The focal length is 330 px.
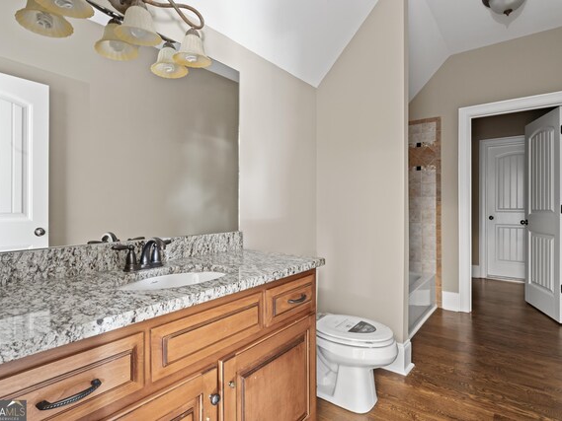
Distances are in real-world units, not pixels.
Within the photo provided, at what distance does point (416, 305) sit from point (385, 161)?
152cm

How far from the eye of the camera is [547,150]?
323 cm

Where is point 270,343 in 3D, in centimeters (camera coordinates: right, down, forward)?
(-4, 49, 124)

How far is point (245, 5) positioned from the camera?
1.82 metres

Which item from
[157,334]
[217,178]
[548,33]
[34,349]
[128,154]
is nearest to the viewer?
[34,349]

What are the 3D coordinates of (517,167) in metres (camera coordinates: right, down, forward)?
(3.38, -0.62, 4.79)

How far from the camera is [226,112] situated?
1899mm

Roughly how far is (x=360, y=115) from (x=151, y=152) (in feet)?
5.05

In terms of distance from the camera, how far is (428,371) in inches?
88.1

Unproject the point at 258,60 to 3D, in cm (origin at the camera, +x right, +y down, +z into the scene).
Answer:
(-14, -94, 209)

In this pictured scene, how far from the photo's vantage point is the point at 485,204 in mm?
5006

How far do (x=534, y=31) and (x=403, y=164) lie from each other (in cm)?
219

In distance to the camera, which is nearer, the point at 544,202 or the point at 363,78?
the point at 363,78

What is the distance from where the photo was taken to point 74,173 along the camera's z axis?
1.24m

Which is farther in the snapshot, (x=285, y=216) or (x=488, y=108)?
(x=488, y=108)

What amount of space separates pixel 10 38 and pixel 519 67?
3.85m

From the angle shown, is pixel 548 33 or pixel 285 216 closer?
pixel 285 216

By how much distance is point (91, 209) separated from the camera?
50.8 inches

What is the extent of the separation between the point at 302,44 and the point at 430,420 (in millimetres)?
2370

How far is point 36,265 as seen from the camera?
1.12m

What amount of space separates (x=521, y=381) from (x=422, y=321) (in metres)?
1.04

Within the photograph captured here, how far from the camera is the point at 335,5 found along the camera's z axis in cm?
221

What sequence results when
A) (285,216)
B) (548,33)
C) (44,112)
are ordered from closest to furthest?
1. (44,112)
2. (285,216)
3. (548,33)
